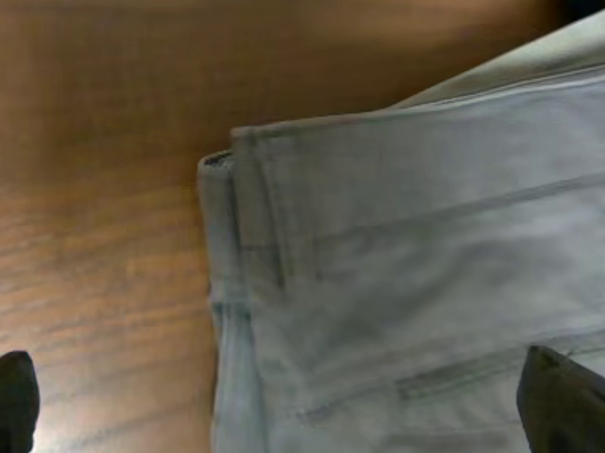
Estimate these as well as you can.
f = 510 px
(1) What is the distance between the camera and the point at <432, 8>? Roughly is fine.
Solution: Roughly 9 in from the viewpoint.
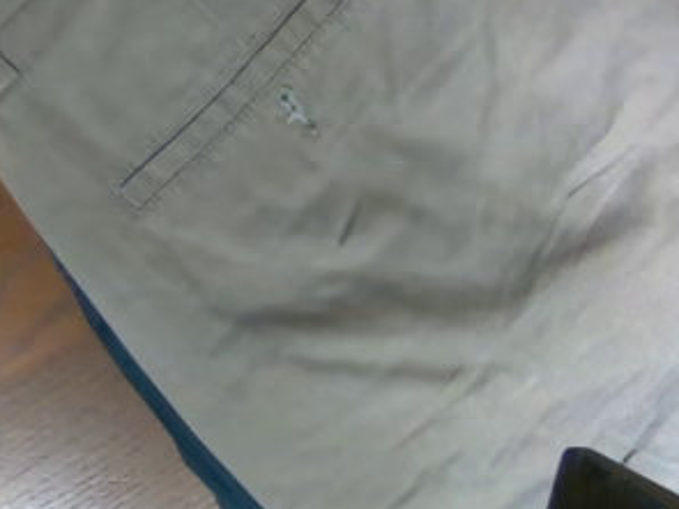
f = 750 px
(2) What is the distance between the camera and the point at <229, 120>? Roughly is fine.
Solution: Roughly 11 in from the viewpoint.
